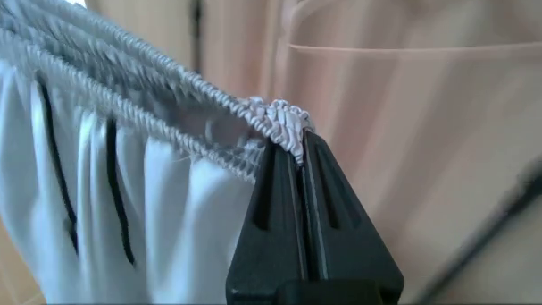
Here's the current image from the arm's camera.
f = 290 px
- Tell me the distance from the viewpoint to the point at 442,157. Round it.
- Approx. 64 centimetres.
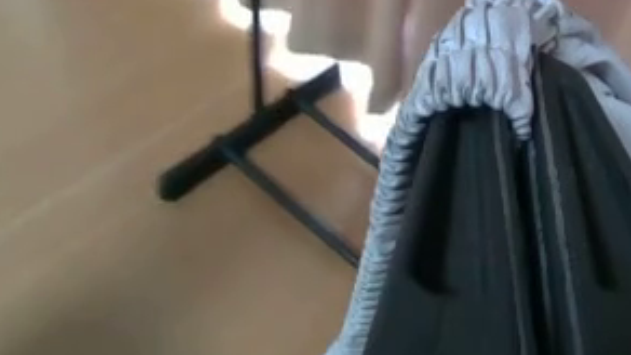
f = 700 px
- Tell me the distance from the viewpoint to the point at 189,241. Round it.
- Approx. 107 centimetres.
